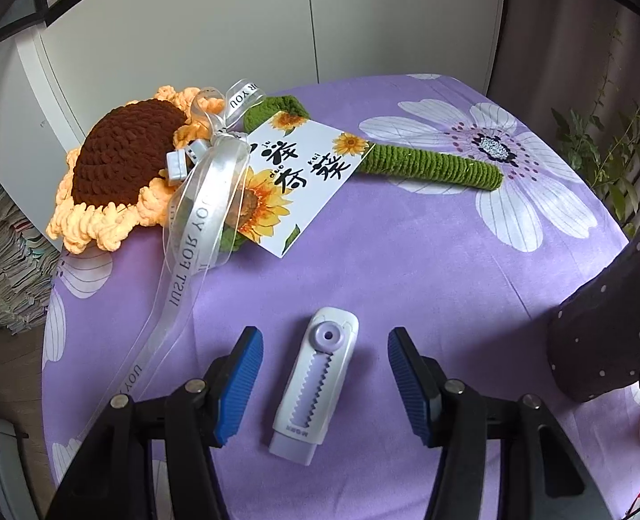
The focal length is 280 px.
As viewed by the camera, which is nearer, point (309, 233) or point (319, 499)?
point (319, 499)

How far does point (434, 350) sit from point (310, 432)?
75mm

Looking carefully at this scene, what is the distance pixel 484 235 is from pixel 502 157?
120mm

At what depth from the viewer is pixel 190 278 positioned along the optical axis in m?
0.143

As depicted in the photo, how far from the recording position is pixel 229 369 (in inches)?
3.48

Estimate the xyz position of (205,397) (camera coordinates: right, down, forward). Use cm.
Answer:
(-3.7, 4.3, 7.4)

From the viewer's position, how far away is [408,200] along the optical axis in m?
0.188

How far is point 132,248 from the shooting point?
0.620 ft

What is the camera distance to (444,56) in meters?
0.498

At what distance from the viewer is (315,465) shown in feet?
0.337

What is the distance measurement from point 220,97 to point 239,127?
3.4 cm

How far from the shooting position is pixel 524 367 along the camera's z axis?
0.377 feet

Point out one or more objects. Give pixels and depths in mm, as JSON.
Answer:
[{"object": "white eraser", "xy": [315, 385], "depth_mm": 115}, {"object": "purple cloth", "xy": [418, 258], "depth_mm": 161}]

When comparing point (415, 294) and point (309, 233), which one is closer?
point (415, 294)

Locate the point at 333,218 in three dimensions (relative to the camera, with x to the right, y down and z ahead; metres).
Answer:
(0.009, -0.028, 0.183)

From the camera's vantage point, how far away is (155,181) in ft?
0.582

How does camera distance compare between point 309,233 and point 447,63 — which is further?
point 447,63

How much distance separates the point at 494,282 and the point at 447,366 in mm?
64
